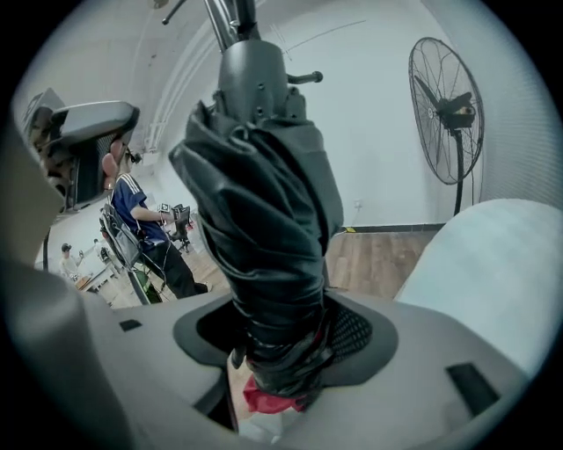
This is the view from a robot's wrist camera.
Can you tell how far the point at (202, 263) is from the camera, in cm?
224.3 centimeters.

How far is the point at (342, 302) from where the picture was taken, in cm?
7.5 centimeters.

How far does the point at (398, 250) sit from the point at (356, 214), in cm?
57.5 centimeters.

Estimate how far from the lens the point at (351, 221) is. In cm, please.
145.6 centimeters.

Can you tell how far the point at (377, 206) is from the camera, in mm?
1215 millimeters.

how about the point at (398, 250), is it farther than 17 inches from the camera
Yes.

